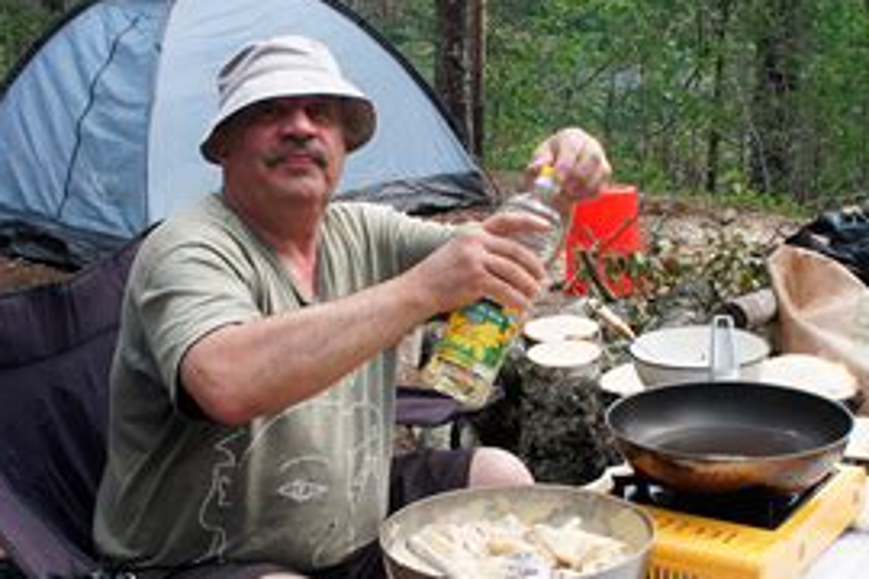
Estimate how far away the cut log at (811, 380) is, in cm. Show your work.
Edge pixels: (764, 362), (859, 394)
True size ≈ 31.3 cm
Size in the image = √((859 − 764)² + (394 − 362)²) = 100 px
Focal length ≈ 1340 px
Distance from the camera = focal length × true size / size in the image = 1340 × 31.3 / 100 = 419.4 cm
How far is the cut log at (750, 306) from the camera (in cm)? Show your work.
Edge pixels: (722, 308), (778, 308)
True size ≈ 18.6 cm
Size in the image = 778 − 722 = 56 px
Distance from the camera = focal length × true size / size in the image = 1340 × 18.6 / 56 = 445.1 cm
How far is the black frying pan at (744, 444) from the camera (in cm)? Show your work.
Edge pixels: (606, 427), (854, 427)
True size ≈ 34.6 cm
Size in the image = 854 − 606 = 248 px
Distance from the camera = focal length × true size / size in the image = 1340 × 34.6 / 248 = 187.0 cm
